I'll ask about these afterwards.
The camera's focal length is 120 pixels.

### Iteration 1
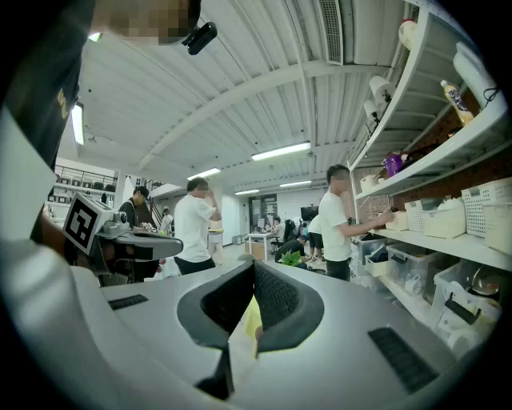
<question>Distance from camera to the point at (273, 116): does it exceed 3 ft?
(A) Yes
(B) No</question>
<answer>A</answer>
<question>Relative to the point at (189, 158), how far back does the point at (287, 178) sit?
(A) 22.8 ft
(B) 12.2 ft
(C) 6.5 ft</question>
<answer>C</answer>

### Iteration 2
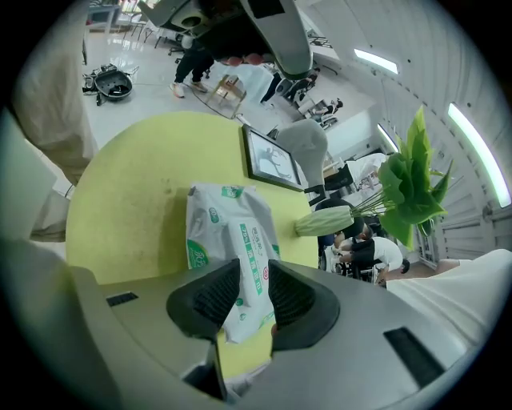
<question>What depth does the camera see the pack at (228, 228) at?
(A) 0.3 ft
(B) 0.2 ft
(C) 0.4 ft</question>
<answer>C</answer>
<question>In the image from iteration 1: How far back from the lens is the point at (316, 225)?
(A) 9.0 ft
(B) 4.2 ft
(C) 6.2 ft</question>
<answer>A</answer>

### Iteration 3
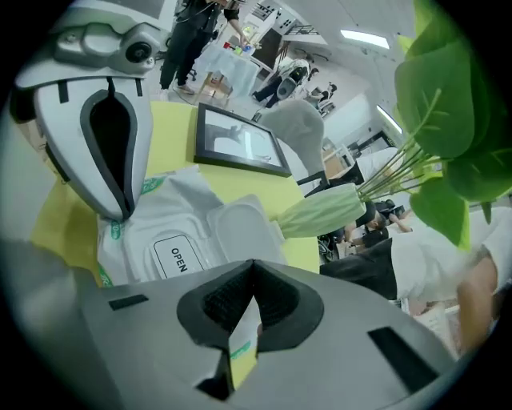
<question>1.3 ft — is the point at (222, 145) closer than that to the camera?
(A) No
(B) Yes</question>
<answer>B</answer>
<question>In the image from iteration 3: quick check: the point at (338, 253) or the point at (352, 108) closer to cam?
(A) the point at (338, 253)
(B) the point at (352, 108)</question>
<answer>A</answer>
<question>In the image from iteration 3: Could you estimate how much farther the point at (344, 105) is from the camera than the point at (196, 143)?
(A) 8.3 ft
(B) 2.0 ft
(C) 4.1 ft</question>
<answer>A</answer>
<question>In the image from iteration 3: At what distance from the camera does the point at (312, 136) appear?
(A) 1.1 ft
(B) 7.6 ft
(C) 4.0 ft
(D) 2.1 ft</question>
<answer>D</answer>
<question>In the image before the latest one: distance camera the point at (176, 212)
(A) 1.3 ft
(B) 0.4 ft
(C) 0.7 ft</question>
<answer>B</answer>
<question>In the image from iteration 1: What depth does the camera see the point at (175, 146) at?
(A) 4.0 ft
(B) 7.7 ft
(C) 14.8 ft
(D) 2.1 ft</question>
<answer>B</answer>
